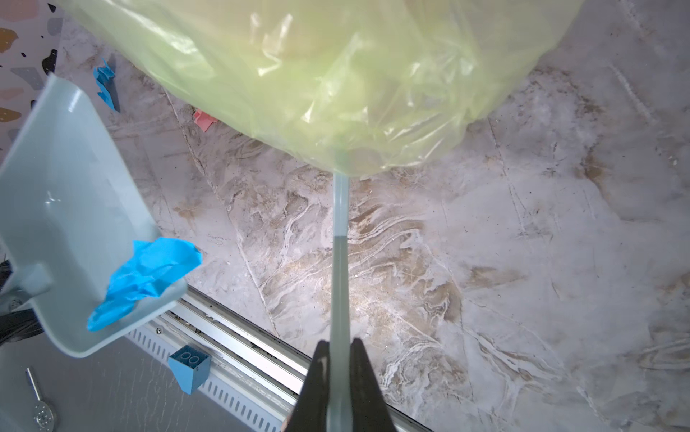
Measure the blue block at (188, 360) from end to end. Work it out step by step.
True span ≈ 6.2 cm
Endpoints: (180, 348), (203, 383)
Span in the image = √((203 - 180)² + (383 - 348)²) = 42 px
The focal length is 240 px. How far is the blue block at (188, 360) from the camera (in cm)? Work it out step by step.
Depth = focal length × true span / span in the image = 240 × 6.2 / 42 = 35.4 cm
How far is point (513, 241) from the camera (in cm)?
26.9
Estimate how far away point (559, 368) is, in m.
0.26
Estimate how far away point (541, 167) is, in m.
0.26
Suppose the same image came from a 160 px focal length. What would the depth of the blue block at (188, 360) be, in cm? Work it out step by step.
Depth = focal length × true span / span in the image = 160 × 6.2 / 42 = 23.6 cm
